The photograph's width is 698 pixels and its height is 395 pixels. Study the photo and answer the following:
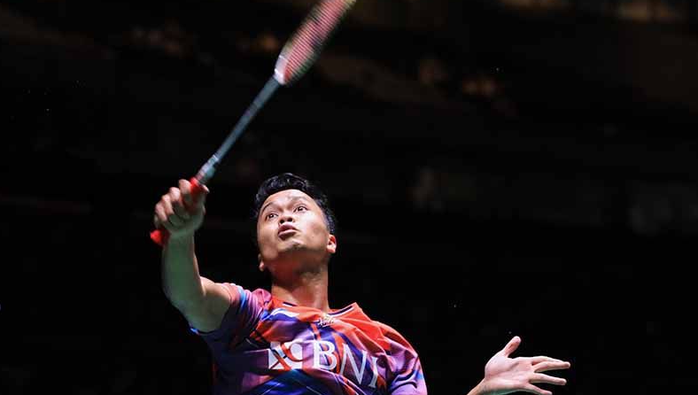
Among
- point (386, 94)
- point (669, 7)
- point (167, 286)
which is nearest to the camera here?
point (167, 286)

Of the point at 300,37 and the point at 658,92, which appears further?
the point at 658,92

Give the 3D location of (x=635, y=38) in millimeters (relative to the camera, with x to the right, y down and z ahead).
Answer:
(4611, -2559, 43837)

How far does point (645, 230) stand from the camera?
34452mm

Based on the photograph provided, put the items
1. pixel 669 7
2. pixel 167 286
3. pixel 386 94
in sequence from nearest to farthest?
pixel 167 286
pixel 386 94
pixel 669 7

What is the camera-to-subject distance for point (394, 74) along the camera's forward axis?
3902cm

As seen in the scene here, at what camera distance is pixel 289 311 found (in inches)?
318

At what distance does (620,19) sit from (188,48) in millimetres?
13220

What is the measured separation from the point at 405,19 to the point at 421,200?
412 centimetres

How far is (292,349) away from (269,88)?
0.78 metres

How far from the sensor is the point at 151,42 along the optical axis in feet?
107

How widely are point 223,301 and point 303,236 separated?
754 millimetres

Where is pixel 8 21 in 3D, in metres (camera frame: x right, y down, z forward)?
(-3.89, -2.01, 31.13)

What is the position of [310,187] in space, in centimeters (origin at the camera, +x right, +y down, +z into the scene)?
(-13, -3, 895)

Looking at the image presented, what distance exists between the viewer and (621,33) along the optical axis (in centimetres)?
4424

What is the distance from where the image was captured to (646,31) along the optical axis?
145ft

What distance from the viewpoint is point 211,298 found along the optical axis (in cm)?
754

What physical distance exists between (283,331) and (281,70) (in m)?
0.77

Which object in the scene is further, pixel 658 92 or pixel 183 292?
pixel 658 92

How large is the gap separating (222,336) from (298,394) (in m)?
0.27

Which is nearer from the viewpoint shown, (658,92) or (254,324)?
(254,324)

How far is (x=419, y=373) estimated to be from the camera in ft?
28.2

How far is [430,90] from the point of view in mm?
38805
